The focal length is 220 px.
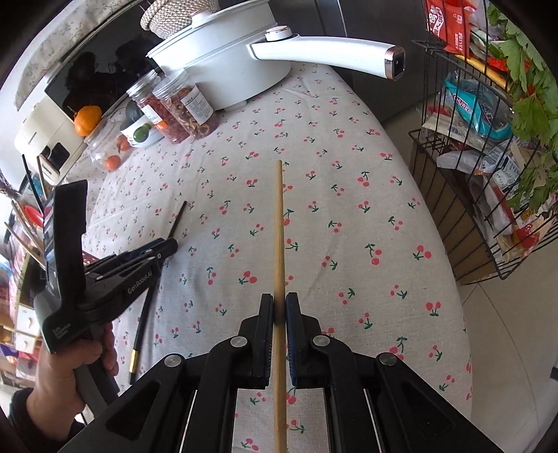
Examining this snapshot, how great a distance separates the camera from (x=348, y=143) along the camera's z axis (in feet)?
0.690

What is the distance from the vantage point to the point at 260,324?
0.089m

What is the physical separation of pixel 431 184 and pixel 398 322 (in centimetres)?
31.5

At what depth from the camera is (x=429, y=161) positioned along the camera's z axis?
11.18 inches

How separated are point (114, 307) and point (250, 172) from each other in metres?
0.196

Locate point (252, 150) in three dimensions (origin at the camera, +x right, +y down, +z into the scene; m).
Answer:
(-0.036, -0.119, 0.251)

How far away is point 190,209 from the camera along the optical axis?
24.6 cm

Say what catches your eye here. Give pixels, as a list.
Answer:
- light wooden chopstick (278,223)

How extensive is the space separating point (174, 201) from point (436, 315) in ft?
1.032

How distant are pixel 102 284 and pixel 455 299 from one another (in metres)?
0.265

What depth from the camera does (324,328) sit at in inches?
5.88

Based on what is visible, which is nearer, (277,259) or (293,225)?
(277,259)

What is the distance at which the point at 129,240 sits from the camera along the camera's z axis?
26.8cm

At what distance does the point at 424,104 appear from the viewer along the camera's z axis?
0.239 metres

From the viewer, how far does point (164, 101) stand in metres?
0.228

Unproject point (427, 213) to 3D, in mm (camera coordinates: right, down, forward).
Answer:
(131, -29, 158)

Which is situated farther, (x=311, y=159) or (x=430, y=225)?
(x=311, y=159)

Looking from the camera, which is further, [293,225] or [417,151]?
[417,151]
